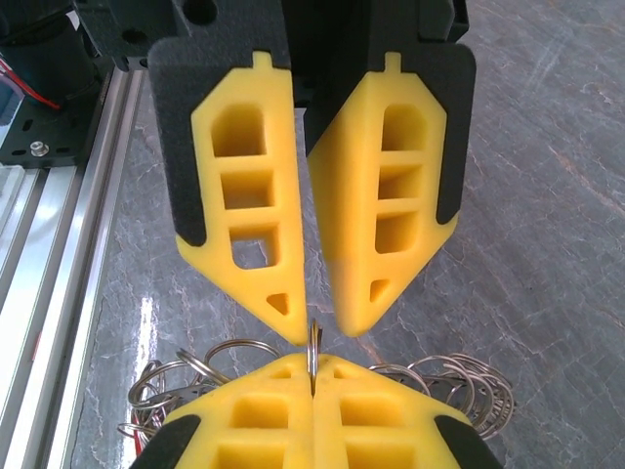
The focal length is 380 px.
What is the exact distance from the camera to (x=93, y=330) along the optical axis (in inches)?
9.67

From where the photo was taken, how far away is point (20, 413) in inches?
8.58

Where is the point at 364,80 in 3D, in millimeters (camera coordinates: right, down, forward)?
(10, -32, 82)

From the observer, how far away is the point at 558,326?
0.845ft

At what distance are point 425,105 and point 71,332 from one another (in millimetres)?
260

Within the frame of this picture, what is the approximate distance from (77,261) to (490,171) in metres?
0.34

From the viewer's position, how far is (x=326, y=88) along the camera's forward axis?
10.9cm

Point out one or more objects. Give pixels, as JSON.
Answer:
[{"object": "thin metal split ring", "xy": [312, 343]}]

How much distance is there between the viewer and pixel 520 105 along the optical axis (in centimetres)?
39.3

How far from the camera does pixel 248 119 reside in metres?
0.08

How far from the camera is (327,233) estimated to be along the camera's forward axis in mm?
114

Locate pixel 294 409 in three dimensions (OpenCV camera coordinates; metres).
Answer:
(-0.004, 0.031, 0.066)

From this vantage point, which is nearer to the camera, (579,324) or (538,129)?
(579,324)

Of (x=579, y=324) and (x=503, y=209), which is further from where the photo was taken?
(x=503, y=209)

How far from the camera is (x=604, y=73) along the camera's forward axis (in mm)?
431

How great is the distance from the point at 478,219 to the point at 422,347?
12.1 centimetres

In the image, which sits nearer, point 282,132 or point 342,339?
point 282,132

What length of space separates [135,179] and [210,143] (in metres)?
0.28
